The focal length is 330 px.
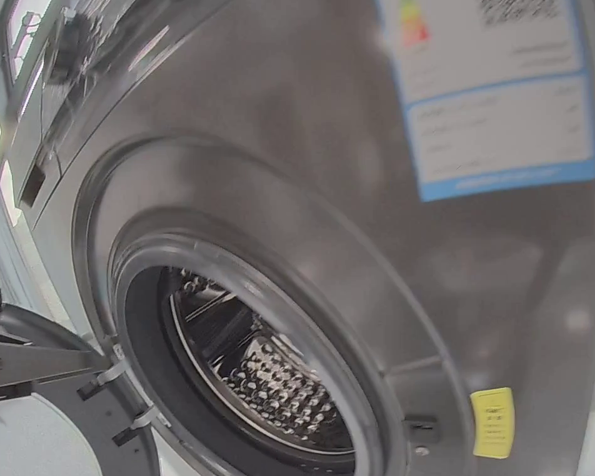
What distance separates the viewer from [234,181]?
7.34 inches

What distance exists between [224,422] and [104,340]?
197 millimetres

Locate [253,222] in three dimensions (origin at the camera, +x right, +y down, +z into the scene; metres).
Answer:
(-0.025, -0.009, 0.193)

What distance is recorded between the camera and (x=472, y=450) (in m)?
0.143

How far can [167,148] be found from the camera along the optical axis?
0.208 m

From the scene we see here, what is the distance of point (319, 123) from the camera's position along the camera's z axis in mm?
143

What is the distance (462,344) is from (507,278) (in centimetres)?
4.0

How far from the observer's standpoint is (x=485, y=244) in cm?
11.6

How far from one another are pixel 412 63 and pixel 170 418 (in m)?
0.454

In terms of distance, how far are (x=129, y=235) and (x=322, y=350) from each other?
0.197m

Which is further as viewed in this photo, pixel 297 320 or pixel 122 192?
pixel 122 192

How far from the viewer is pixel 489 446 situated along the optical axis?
0.135 m

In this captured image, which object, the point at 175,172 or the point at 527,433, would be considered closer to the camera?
the point at 527,433

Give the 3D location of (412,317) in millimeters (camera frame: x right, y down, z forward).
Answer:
(55, 37, 146)

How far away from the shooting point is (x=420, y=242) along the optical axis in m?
0.132

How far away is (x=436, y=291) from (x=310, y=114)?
95 mm

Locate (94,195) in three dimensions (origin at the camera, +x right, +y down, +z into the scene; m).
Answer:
(-0.180, -0.045, 0.284)

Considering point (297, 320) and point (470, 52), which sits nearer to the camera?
point (470, 52)

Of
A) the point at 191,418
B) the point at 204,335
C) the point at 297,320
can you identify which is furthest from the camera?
the point at 204,335

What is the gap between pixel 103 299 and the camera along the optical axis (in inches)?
14.09

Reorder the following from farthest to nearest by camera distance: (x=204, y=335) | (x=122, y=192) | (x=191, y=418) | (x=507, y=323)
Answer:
(x=204, y=335)
(x=191, y=418)
(x=122, y=192)
(x=507, y=323)

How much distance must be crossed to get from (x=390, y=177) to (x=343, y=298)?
0.237 feet

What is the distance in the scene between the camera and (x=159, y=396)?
0.377 metres
